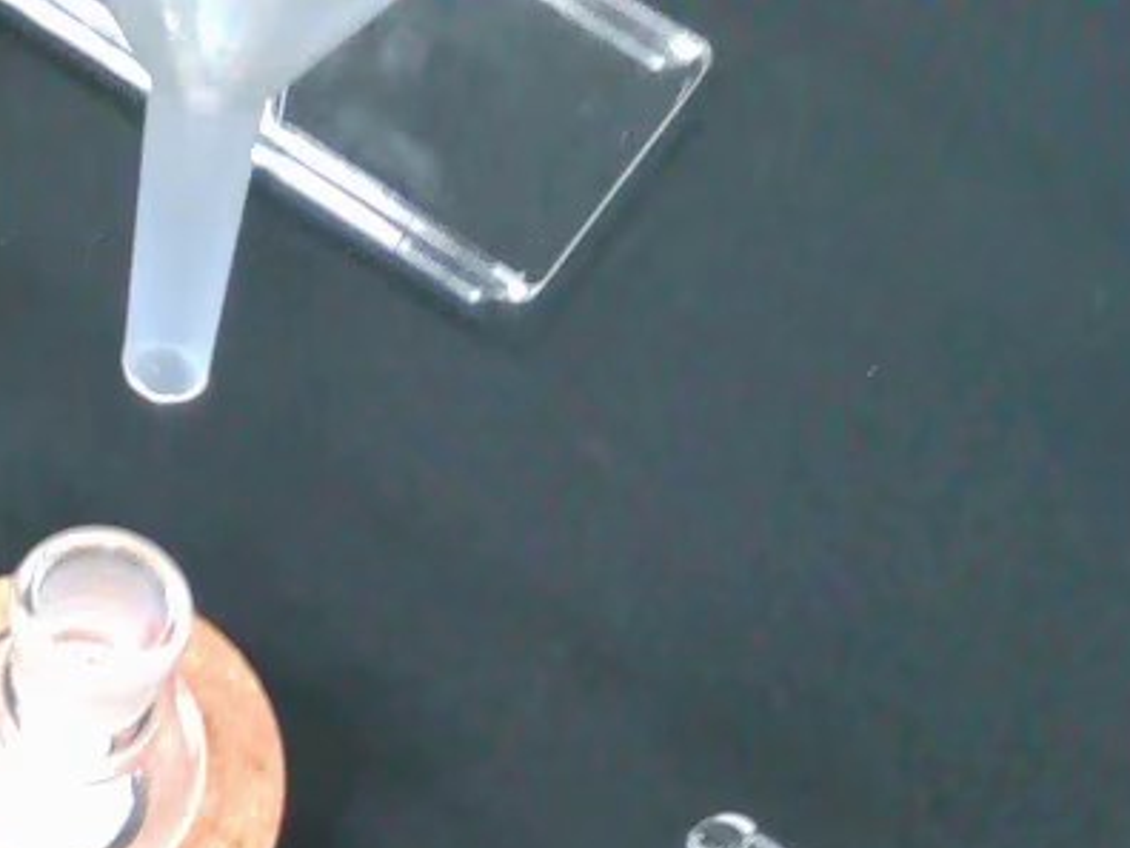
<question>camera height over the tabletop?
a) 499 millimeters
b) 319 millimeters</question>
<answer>b)</answer>
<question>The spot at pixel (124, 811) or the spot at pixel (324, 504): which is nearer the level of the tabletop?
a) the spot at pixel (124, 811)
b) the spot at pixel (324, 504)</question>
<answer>b)</answer>
